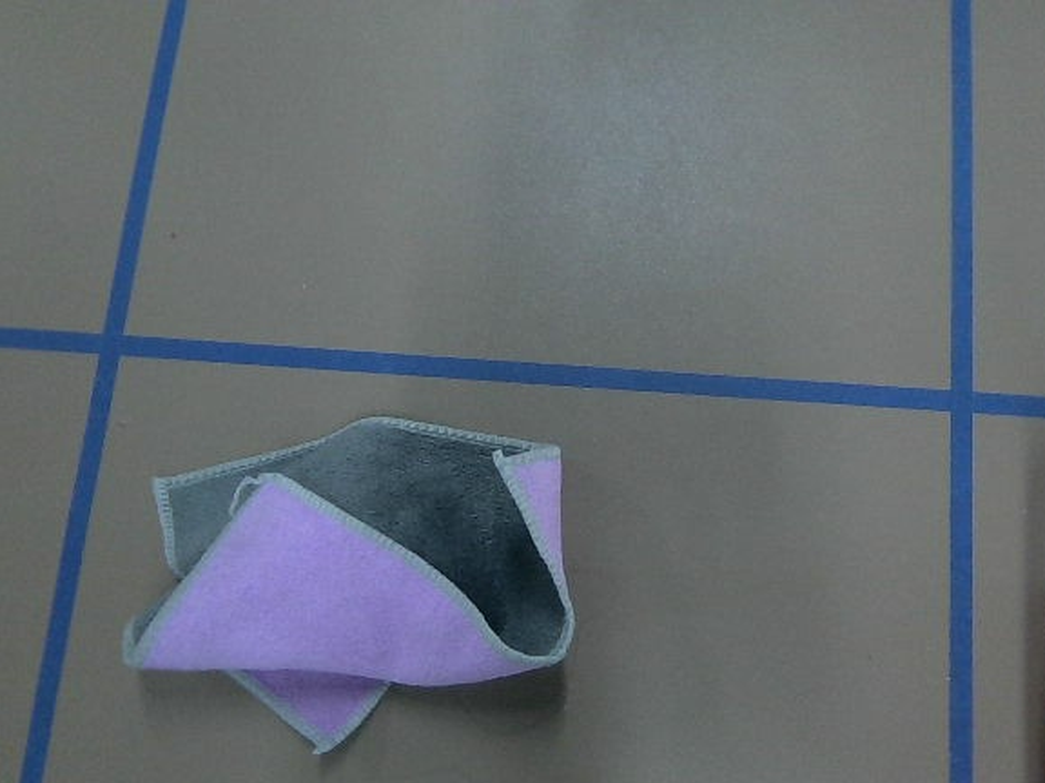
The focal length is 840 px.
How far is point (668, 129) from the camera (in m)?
0.415
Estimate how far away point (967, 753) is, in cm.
36.1
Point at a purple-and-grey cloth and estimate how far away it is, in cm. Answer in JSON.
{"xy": [358, 560], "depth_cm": 33.7}
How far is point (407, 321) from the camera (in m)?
0.401
